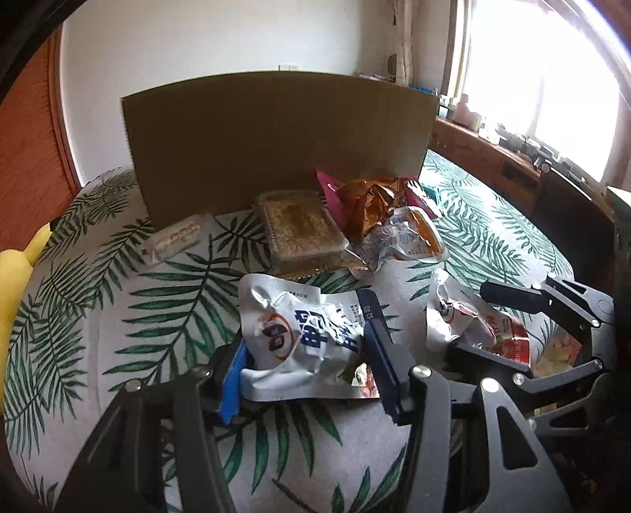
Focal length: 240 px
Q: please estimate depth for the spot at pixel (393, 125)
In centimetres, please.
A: 20.4 centimetres
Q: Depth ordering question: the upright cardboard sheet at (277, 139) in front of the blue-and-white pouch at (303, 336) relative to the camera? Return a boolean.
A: false
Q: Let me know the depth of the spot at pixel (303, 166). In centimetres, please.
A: 20.2 centimetres
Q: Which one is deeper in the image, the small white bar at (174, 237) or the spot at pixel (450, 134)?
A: the spot at pixel (450, 134)
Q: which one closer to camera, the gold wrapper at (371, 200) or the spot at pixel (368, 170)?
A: the gold wrapper at (371, 200)
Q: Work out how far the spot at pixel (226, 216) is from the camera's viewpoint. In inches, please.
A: 8.0 inches
